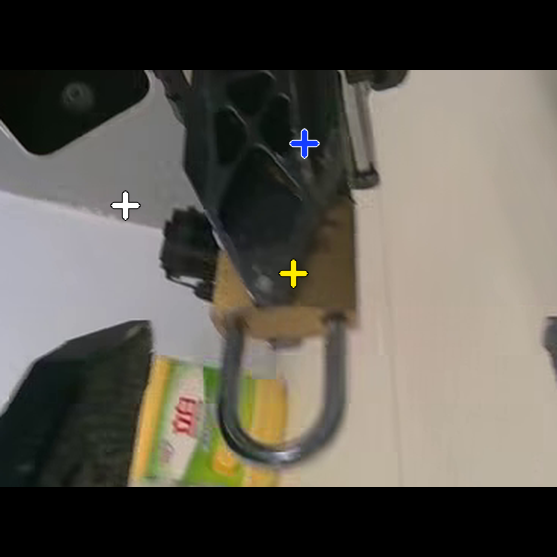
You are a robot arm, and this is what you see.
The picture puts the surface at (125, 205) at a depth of 0.87 m.
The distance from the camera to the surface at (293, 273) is 0.10 m.
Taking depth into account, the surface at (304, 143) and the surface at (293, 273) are 0.02 m apart.
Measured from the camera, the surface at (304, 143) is 0.09 m away.
